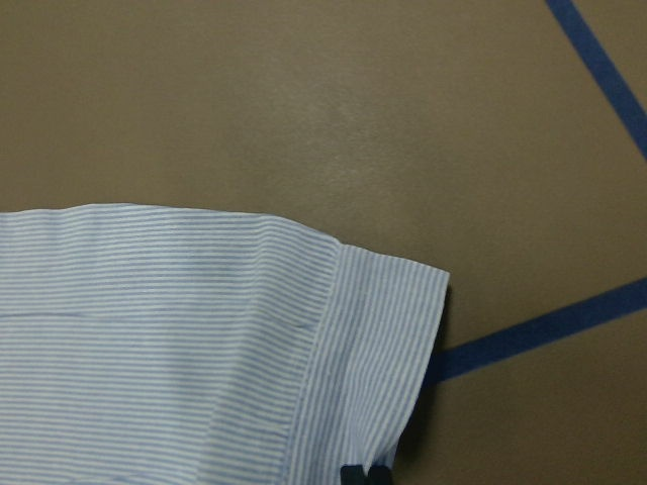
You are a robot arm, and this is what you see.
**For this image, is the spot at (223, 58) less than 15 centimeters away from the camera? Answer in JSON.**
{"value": false}

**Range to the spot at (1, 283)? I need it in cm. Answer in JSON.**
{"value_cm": 22.6}

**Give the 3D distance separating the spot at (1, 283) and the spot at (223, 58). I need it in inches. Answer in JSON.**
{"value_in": 6.1}

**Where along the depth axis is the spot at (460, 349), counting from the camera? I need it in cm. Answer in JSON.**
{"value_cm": 18.0}

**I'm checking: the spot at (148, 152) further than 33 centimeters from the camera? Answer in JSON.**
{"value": false}

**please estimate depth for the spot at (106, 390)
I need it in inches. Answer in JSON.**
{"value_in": 7.9}

